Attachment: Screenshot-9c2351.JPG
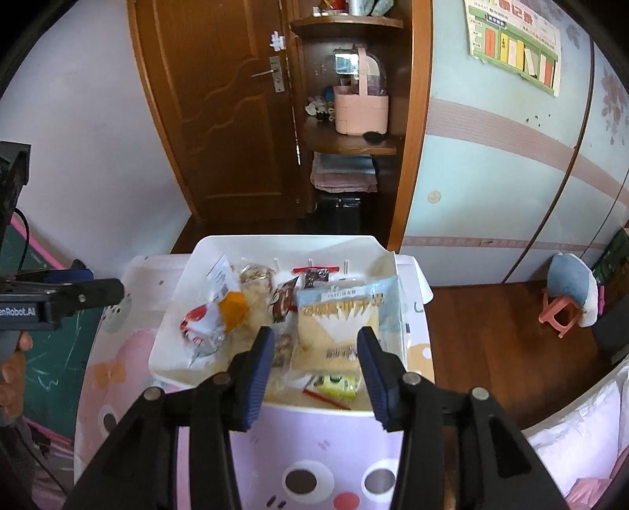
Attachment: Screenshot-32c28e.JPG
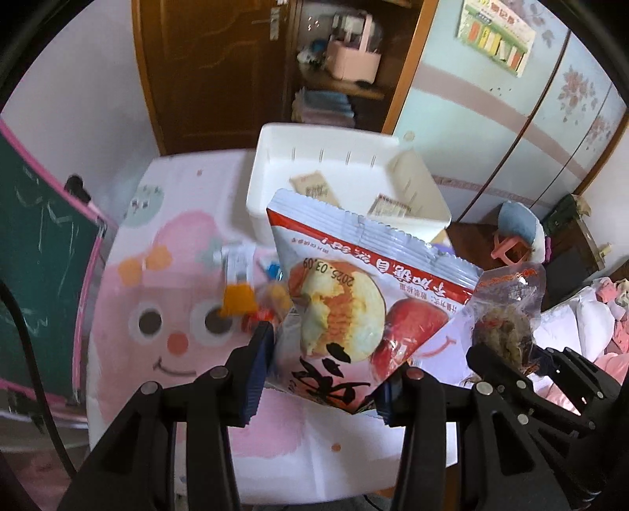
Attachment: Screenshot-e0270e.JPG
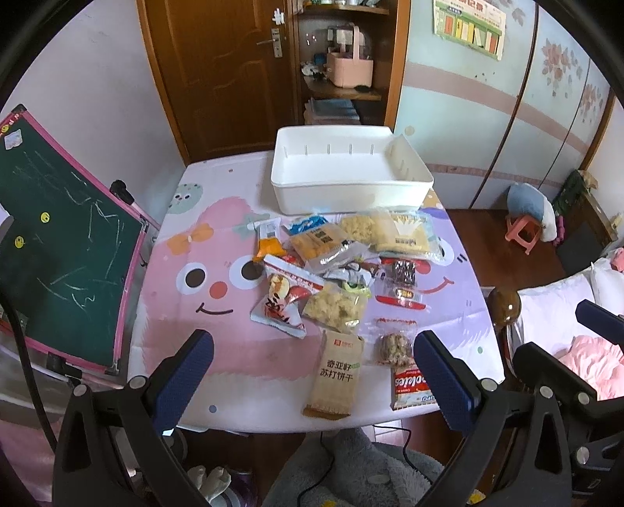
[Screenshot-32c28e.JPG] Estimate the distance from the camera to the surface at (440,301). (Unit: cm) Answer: 8.4 cm
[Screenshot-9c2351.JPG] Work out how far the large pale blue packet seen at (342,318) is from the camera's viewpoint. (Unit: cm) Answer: 28.5 cm
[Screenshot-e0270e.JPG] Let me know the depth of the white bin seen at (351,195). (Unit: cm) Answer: 42.8 cm
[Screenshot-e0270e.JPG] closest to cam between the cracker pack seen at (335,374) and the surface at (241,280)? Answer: the cracker pack seen at (335,374)
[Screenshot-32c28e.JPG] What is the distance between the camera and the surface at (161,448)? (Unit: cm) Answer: 4.4 cm
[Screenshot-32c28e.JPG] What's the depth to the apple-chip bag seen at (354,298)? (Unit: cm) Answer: 7.9 cm
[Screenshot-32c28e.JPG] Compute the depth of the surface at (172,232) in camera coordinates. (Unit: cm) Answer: 37.3 cm
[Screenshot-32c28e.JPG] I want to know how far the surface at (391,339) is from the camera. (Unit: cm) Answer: 7.6 cm
